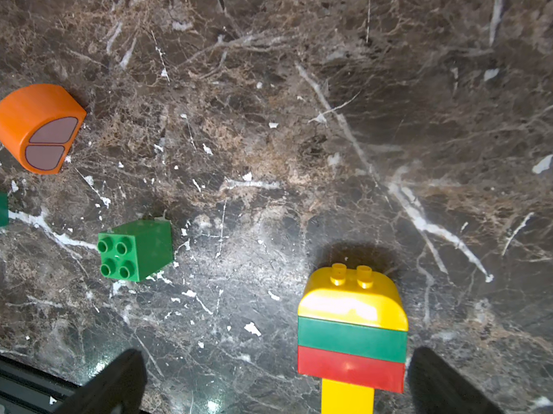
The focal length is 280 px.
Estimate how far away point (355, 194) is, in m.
0.181
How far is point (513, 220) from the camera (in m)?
0.160
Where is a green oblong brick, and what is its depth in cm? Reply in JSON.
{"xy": [366, 341], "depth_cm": 16.3}
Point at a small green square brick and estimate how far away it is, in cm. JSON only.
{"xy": [134, 247], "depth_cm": 18.8}
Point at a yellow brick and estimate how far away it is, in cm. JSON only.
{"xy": [347, 401], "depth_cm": 17.4}
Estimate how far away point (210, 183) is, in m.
0.207
